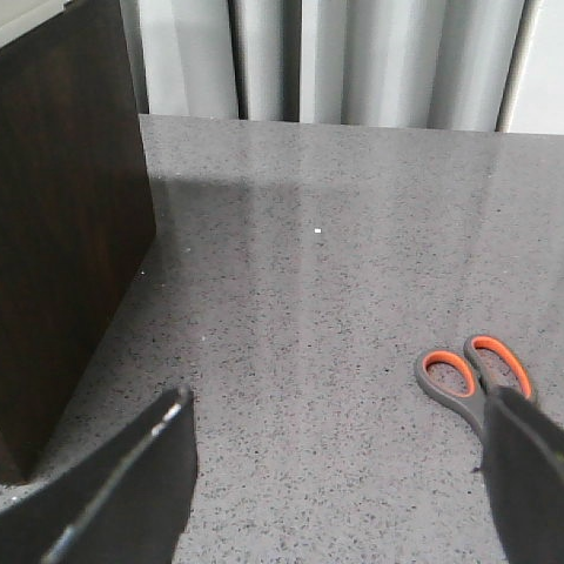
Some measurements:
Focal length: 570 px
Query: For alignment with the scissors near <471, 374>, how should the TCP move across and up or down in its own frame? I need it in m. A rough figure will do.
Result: It's 0.09 m to the right and 0.14 m down in the gripper's frame.
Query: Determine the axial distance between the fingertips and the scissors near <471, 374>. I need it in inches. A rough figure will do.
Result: 10 in.
